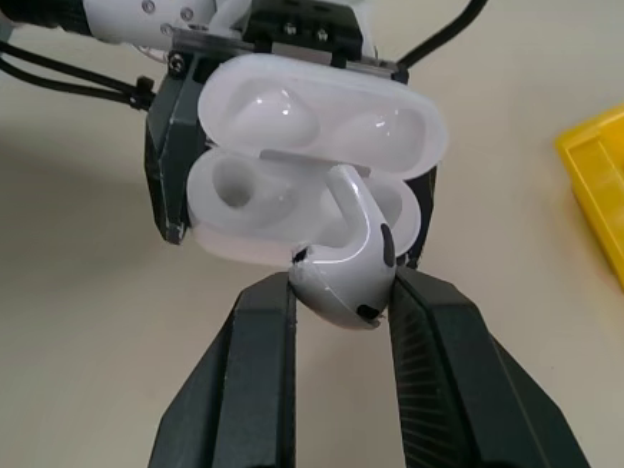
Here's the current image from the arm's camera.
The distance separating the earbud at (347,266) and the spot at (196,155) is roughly 2.6 in.
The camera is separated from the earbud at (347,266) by 3.7 in.
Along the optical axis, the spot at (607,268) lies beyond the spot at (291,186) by 8.5 in.
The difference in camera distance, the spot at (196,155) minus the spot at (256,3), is -1.3 in.
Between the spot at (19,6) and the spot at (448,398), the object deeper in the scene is the spot at (19,6).
